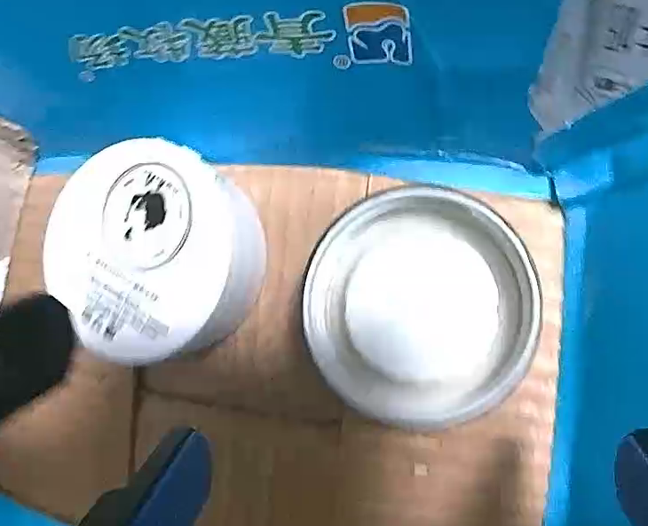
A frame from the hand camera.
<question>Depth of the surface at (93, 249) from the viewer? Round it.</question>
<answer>Approximately 6 in.</answer>
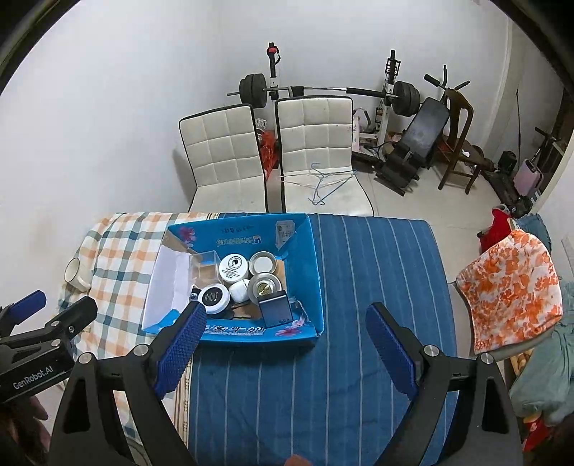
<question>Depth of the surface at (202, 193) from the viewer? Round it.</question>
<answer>Approximately 46 in.</answer>
